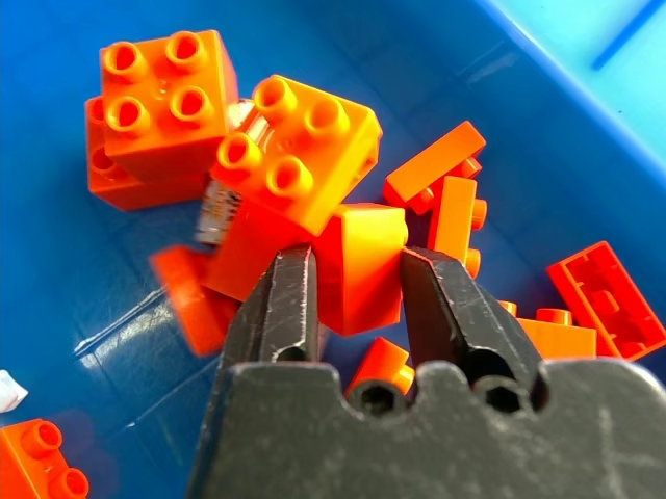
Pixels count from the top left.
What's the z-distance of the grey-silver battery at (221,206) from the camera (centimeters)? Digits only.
12.0

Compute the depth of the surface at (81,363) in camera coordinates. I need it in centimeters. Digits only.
12.4

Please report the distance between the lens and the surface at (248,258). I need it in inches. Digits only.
4.2

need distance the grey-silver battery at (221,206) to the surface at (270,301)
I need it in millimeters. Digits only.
55

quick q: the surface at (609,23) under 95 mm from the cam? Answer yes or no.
No

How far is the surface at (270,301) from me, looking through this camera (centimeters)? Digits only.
7.4

